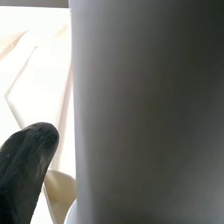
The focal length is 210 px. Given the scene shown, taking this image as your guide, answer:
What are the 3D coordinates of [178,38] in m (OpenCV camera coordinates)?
(0.014, -0.016, 0.046)

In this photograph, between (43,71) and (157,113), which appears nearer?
(157,113)

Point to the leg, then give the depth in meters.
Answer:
(166, 114), 0.052 meters

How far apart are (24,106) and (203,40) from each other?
18.1cm

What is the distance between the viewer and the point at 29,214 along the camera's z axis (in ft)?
0.210

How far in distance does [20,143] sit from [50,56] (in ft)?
0.855

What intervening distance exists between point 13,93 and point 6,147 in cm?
16.5

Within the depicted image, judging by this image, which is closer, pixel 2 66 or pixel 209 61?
pixel 209 61

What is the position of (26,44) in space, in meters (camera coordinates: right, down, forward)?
(-0.138, -0.109, 0.325)

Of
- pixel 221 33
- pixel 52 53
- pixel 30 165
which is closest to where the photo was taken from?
pixel 221 33

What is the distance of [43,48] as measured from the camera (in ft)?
1.057

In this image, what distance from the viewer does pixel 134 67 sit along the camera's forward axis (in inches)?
2.83

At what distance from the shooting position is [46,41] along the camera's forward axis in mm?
348

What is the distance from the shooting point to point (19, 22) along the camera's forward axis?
0.379 m

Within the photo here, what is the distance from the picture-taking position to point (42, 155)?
0.073m

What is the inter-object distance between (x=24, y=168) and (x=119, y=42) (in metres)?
0.050

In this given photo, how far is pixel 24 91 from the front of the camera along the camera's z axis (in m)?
0.217

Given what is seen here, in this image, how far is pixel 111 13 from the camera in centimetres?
6.8
